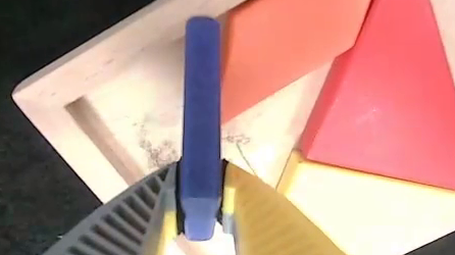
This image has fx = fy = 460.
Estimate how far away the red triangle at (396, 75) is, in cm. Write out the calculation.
True span ≈ 3.8 cm
Edge pixels: (319, 98), (446, 61)
Span in the image = √((446 - 319)² + (98 - 61)²) = 132 px
Depth = focal length · true span / span in the image = 460 · 3.8 / 132 = 13.2 cm
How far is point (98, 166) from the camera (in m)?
0.144
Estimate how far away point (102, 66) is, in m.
0.130
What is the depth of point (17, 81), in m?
0.133
